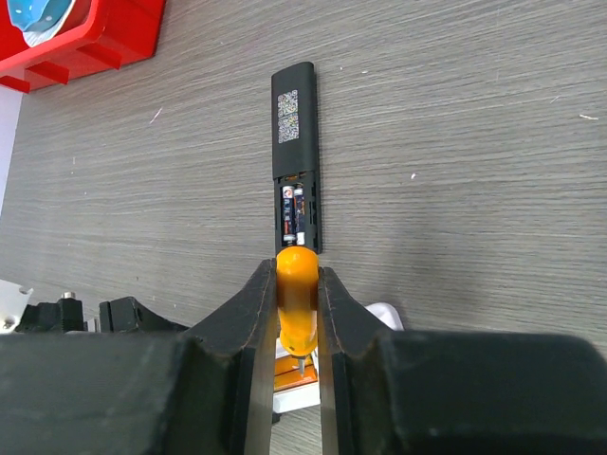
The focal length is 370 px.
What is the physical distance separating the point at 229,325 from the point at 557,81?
0.733 ft

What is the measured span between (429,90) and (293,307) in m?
0.179

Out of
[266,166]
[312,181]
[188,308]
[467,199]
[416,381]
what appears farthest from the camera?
[188,308]

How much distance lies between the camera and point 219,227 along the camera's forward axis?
33.5 centimetres

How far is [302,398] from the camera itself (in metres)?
0.249

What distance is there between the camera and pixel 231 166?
13.28 inches

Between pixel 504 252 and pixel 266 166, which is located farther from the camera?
pixel 266 166

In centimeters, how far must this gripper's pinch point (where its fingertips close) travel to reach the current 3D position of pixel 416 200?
12.2

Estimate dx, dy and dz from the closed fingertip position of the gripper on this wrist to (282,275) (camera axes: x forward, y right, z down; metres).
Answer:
(-0.010, -0.006, 0.000)

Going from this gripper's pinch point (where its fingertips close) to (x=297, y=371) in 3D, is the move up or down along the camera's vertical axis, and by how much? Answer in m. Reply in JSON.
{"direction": "down", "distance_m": 0.080}

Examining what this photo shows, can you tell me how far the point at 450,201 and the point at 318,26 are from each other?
185mm

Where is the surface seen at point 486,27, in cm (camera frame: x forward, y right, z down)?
(22.9, 11.3, -12.5)

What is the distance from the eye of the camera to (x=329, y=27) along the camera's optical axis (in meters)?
0.297

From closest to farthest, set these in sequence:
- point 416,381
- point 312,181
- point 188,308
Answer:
point 416,381 < point 312,181 < point 188,308

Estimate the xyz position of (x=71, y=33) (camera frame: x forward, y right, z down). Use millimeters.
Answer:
(381, -242, -201)

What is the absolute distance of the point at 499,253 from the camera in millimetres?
208

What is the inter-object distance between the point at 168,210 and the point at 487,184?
0.296 meters

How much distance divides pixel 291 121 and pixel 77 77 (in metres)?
0.433

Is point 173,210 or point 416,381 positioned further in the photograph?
point 173,210

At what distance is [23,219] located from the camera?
1.917 feet

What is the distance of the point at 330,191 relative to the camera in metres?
0.275

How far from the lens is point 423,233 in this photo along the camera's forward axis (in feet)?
0.766

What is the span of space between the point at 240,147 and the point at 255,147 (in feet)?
0.061

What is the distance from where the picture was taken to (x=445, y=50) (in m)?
0.242

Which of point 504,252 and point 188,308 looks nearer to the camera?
point 504,252

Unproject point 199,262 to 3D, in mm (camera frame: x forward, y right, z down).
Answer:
(343, -97, 32)

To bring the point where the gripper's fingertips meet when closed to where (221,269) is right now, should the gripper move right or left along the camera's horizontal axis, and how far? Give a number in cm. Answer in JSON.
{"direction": "left", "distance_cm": 7.0}
